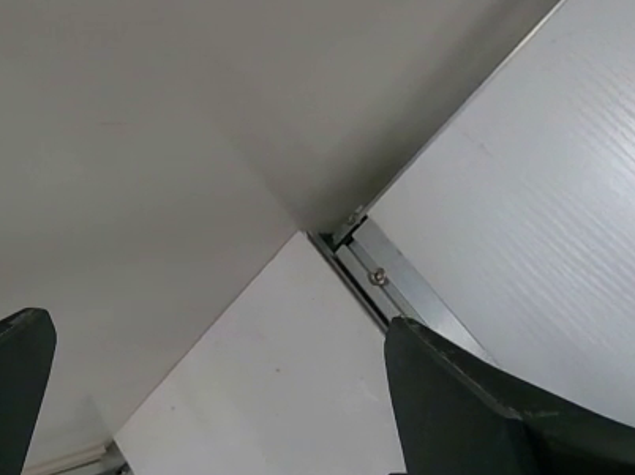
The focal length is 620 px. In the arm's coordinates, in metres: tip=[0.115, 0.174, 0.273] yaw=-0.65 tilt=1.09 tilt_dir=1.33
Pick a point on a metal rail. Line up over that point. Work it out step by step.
Metal rail: at (390, 284)
Where the gripper would land: (507, 311)
Offset right in the image ≈ -0.075 m
Offset up in the image ≈ 0.016 m
Image right, in the arm's axes = (cos(yaw), sin(yaw)) = (cos(-0.65), sin(-0.65)) = (0.796, -0.605)
Image up, in the arm's axes = (-sin(yaw), cos(yaw)) = (0.605, 0.796)
Move = offset right · image right + offset up · image up = -0.075 · (0.796, -0.605) + 0.016 · (0.605, 0.796) = (-0.050, 0.058) m
Target = tip + move = (0.115, 0.174) + (-0.050, 0.058) = (0.065, 0.232) m
Distance to move = √((-0.050)² + 0.058²) = 0.077 m
Lined up already (within 0.02 m)? 0.077 ≥ 0.02, so no
